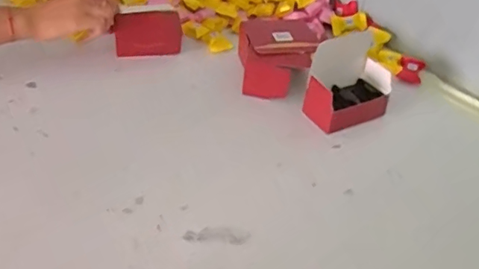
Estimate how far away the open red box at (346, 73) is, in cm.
68.0
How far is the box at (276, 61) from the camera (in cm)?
75.7
